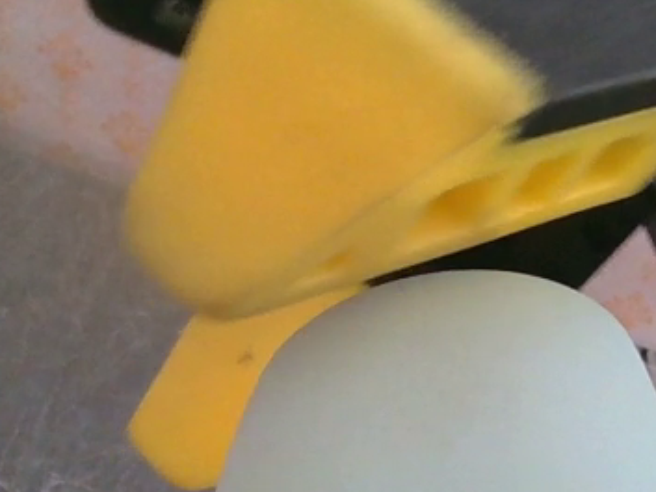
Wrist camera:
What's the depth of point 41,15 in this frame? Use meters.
0.79 m.
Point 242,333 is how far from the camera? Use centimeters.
13 cm.
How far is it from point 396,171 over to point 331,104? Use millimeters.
9 mm.
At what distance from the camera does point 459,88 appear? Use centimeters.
6 cm.
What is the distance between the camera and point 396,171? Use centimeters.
7 cm.
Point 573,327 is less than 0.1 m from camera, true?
Yes.
